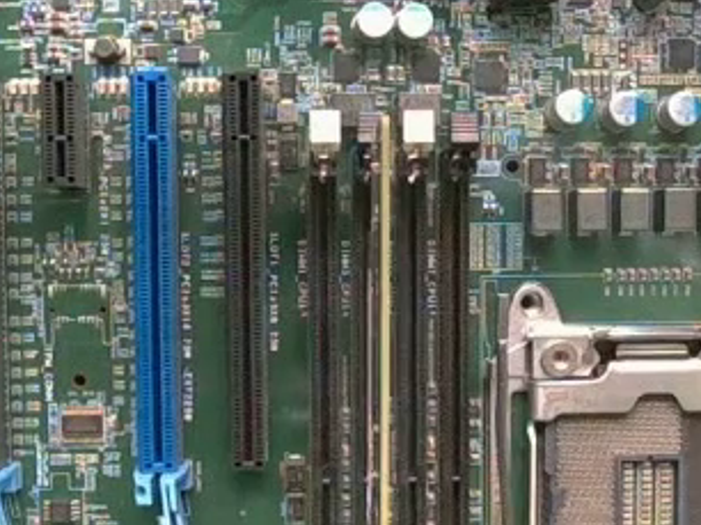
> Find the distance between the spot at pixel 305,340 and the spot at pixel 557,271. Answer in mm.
I get 62 mm.
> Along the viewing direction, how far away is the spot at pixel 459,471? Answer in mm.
I'd estimate 213 mm.
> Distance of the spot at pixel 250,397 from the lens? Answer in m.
I'd estimate 0.206 m.
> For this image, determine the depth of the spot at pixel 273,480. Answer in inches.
I'd estimate 8.4 in.
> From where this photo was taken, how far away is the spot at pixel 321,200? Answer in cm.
Approximately 21.1 cm.
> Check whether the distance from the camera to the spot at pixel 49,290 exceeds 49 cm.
No.
